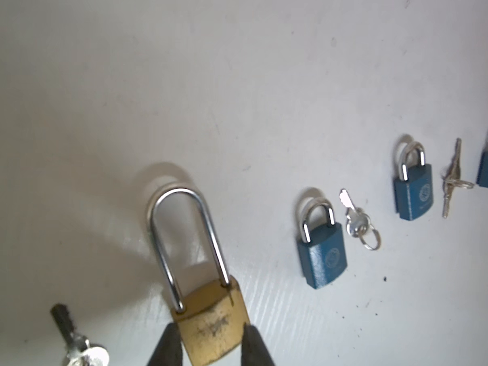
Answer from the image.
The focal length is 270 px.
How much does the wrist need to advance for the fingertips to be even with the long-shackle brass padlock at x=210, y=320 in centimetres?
1.5 centimeters.
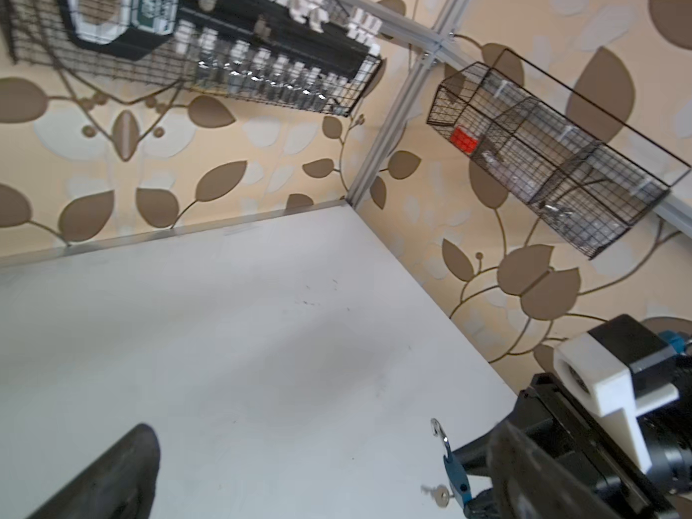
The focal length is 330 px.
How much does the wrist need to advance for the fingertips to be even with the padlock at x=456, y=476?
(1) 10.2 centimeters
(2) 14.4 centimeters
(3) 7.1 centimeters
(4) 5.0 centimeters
3
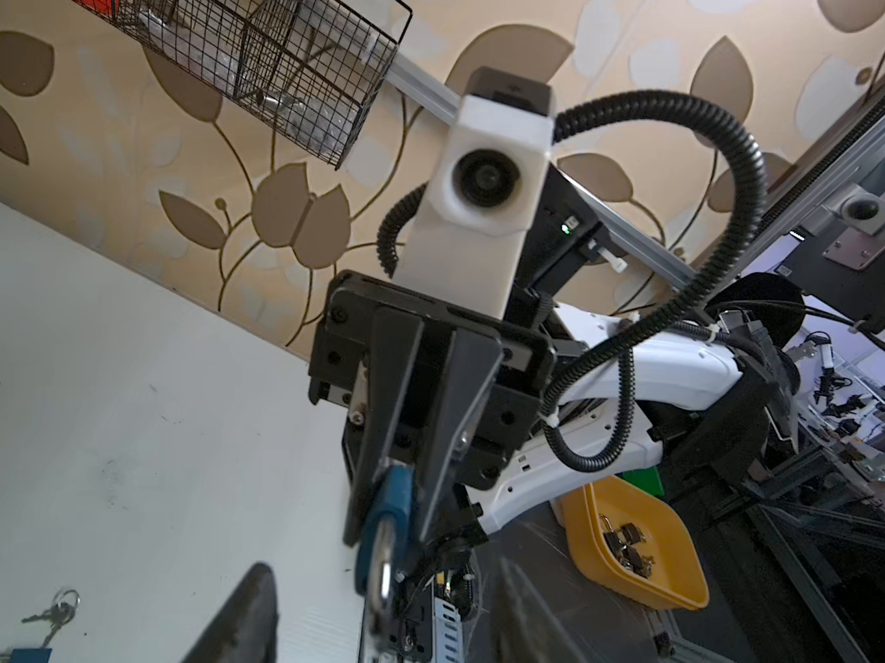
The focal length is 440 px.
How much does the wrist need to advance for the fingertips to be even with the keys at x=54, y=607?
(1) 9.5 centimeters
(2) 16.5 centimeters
2
